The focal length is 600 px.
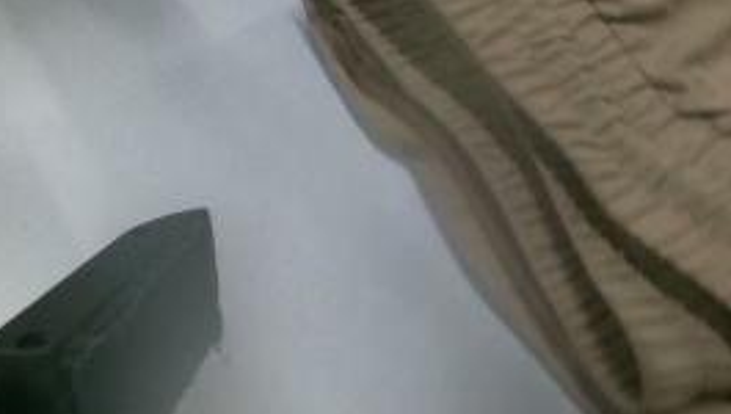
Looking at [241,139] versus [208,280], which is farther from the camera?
[241,139]

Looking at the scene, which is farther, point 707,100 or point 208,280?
point 707,100

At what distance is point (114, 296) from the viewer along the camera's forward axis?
0.234 feet

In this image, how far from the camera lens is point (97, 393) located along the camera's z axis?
0.07 meters

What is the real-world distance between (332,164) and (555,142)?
70mm

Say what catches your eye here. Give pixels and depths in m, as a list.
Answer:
- waistband (569, 139): 0.143 m

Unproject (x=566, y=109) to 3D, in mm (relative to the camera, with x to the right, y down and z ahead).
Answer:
(51, -25, 147)

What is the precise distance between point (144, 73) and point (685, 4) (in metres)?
0.18

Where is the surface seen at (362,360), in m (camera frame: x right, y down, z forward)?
(0.000, 0.038, 0.152)

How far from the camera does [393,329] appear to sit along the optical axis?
155mm

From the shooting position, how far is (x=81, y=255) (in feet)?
0.58

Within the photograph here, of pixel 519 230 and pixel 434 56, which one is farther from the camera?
pixel 434 56

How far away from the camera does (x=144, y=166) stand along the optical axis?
0.627 feet

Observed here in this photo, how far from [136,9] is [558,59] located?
0.523ft

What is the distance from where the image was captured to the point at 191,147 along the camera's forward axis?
7.62 inches

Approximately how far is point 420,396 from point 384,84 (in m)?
0.09

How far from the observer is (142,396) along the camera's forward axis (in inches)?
2.91

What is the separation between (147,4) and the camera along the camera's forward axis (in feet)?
0.76
